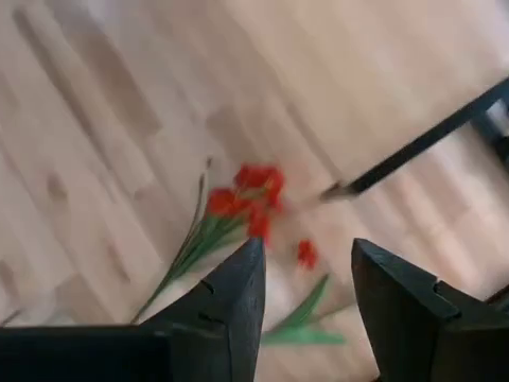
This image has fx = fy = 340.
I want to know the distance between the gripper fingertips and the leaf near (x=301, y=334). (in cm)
32.0
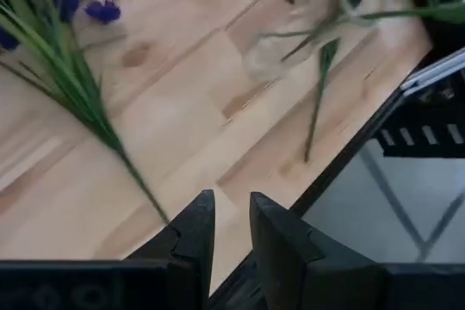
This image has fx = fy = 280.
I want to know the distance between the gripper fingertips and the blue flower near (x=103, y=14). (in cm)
23.9
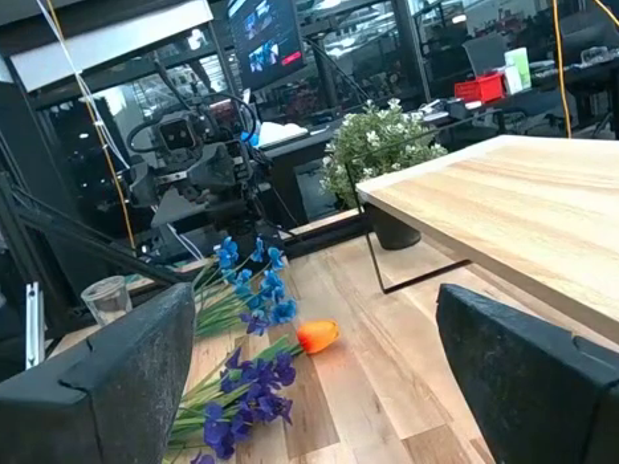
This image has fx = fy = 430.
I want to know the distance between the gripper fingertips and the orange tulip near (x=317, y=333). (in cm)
36.4
